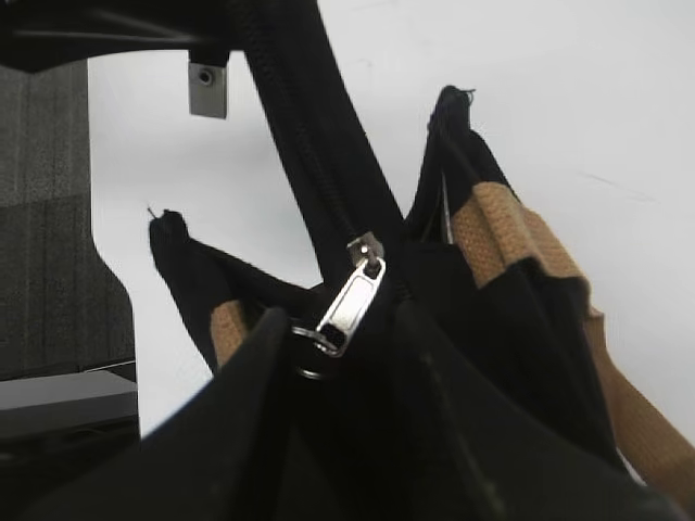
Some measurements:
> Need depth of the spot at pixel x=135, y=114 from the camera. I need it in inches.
Approximately 16 inches.
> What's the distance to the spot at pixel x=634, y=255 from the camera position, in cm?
Depth: 33 centimeters.
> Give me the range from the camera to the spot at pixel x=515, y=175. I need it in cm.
Close to 35 centimeters.
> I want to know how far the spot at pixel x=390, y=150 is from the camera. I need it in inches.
Its depth is about 14 inches.
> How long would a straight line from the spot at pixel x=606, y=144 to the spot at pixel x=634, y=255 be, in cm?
It's about 8 centimeters.
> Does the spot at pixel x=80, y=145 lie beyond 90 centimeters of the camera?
Yes.
